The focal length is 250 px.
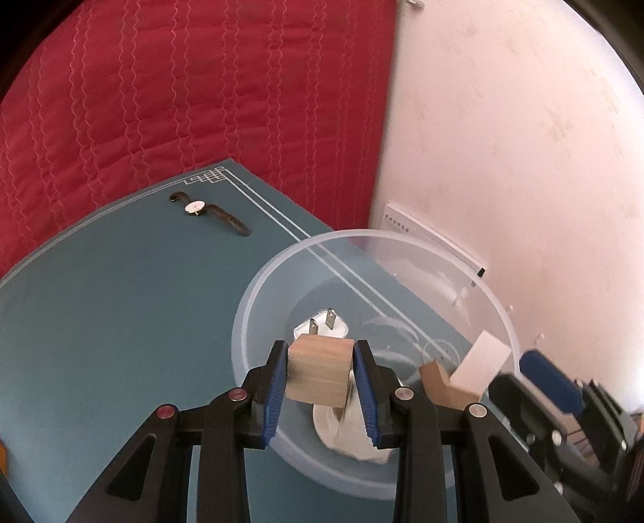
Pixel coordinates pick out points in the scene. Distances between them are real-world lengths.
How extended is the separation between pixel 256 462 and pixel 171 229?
283 millimetres

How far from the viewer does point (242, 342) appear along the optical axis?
0.145 meters

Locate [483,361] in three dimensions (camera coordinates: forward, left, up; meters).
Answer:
(0.149, -0.116, -0.057)

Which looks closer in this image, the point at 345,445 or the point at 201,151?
the point at 345,445

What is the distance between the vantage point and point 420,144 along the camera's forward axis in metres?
0.619

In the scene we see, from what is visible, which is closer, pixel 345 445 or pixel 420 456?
pixel 420 456

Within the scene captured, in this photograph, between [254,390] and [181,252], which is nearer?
[254,390]

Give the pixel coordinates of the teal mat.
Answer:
(101, 322)

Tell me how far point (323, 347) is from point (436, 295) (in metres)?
0.166

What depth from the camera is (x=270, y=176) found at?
1.748 ft

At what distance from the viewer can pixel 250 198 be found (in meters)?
0.335

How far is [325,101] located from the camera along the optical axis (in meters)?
0.484

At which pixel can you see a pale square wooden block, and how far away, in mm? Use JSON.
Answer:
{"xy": [318, 372], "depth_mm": 109}

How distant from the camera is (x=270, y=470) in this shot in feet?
0.394

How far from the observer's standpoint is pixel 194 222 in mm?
285

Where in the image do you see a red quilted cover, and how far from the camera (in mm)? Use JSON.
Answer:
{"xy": [181, 101], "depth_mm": 305}

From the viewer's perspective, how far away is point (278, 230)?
286 mm

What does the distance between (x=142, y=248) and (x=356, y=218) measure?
2.303ft

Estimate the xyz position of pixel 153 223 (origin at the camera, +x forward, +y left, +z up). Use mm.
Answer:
(281, 238, 84)

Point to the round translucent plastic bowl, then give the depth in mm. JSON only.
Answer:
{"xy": [258, 306], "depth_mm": 170}

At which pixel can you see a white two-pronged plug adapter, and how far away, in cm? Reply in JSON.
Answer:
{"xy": [322, 328], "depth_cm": 14.7}

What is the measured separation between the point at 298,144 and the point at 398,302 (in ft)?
1.566

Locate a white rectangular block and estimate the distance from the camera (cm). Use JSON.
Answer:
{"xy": [485, 360], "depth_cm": 14.8}
